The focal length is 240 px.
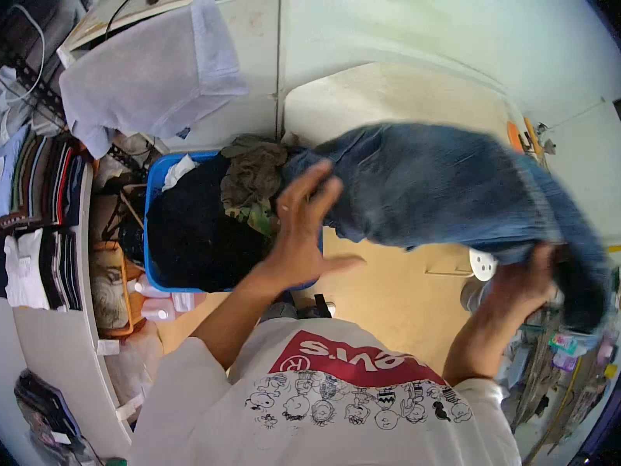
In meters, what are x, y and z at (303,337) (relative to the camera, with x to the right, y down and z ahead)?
(-0.008, 0.130, 0.277)

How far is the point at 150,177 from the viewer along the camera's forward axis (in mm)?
597

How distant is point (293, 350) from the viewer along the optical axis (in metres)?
0.241

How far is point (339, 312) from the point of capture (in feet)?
4.424

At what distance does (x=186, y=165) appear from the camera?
0.636m

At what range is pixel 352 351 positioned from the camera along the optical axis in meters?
0.267

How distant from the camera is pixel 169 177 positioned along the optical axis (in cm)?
66.0

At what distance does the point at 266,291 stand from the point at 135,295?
88.9cm

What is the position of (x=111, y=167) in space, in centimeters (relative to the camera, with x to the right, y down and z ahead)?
(-76.9, -25.3, 65.5)

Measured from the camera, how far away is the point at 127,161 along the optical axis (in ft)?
2.120

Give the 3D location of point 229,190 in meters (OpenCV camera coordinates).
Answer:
(-0.207, -0.109, 0.581)

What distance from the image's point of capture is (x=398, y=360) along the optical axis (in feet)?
0.805

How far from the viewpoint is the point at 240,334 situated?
0.314 metres
